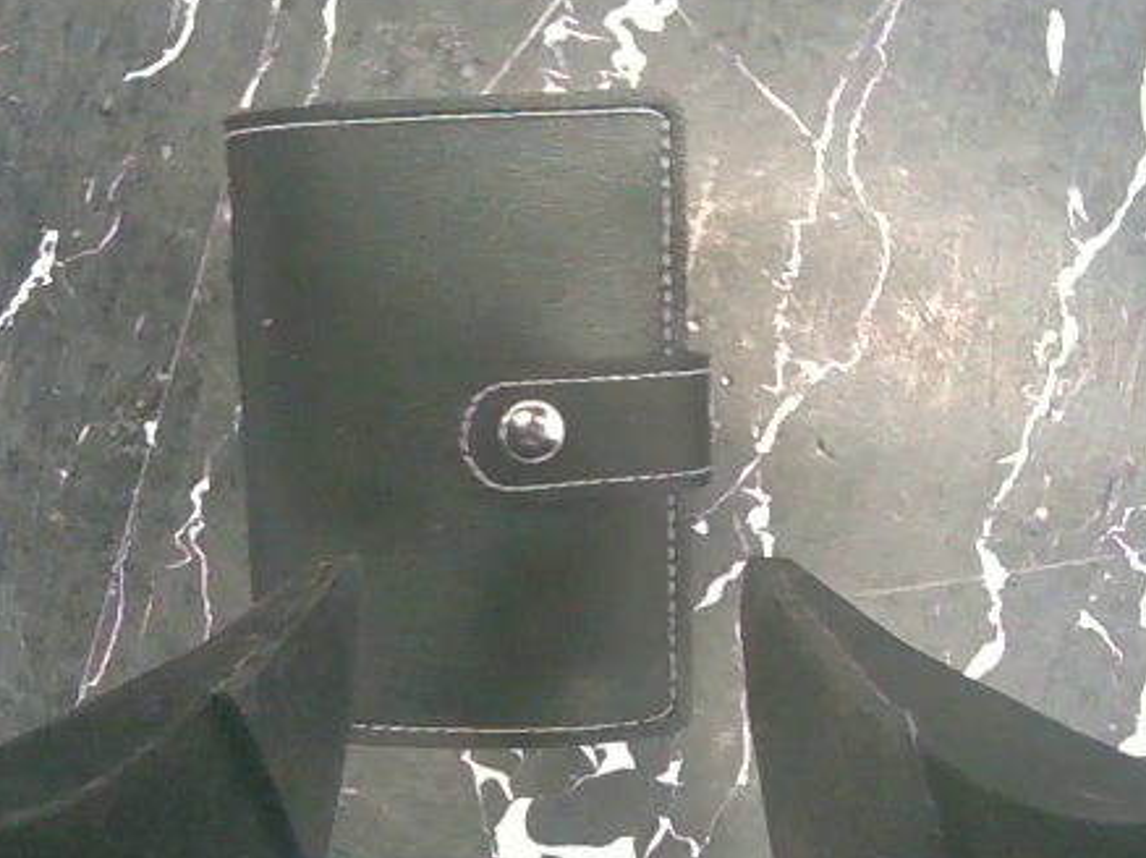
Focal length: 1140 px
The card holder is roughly eight centimetres across.
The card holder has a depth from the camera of nineteen centimetres.
